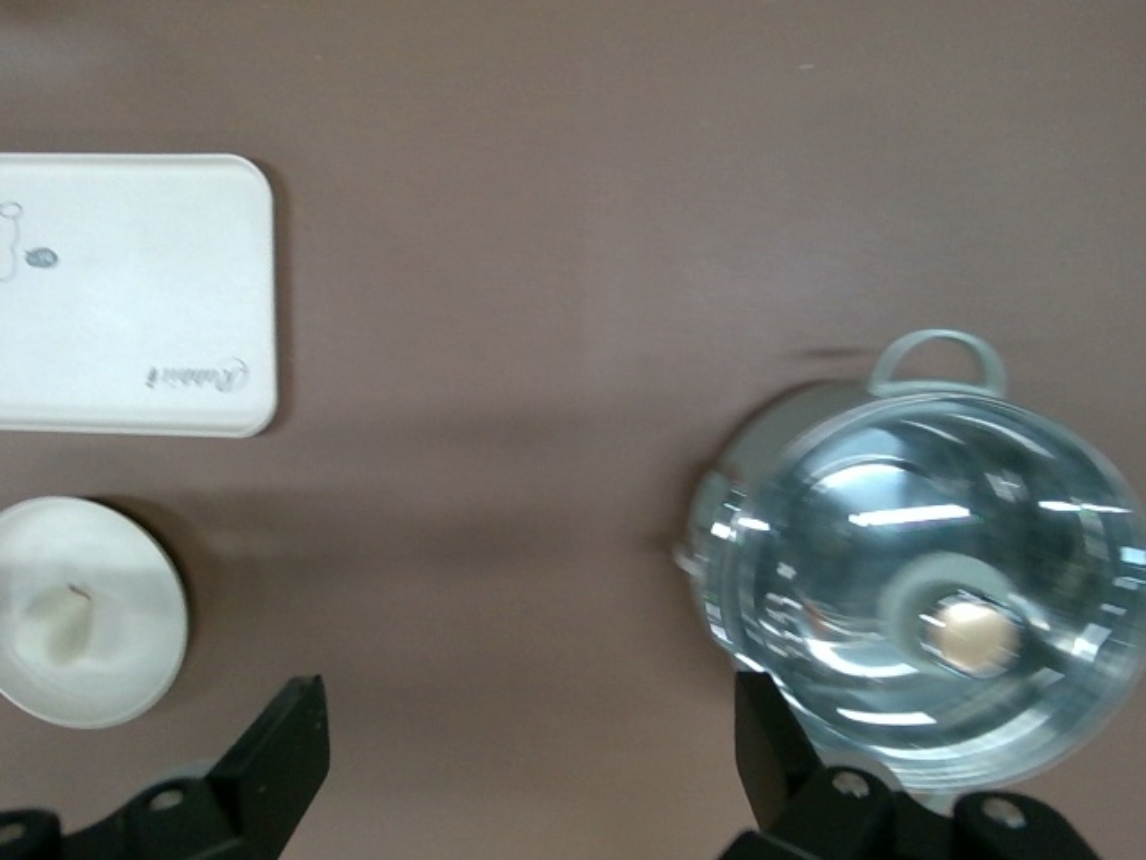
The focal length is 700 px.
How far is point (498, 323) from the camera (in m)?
0.538
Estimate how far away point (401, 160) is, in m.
0.530
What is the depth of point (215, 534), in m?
0.578
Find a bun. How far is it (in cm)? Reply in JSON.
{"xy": [54, 626], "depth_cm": 58.6}
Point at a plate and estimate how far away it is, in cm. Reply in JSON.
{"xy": [124, 626], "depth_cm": 58.6}
